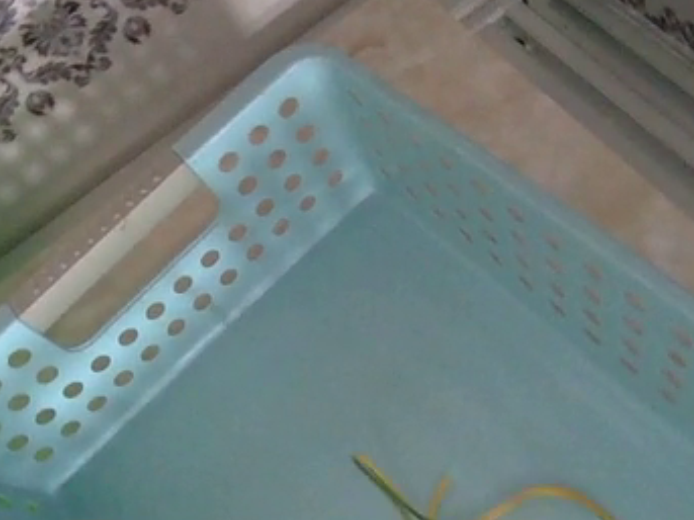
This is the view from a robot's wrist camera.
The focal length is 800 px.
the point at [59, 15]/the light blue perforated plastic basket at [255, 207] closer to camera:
the light blue perforated plastic basket at [255, 207]
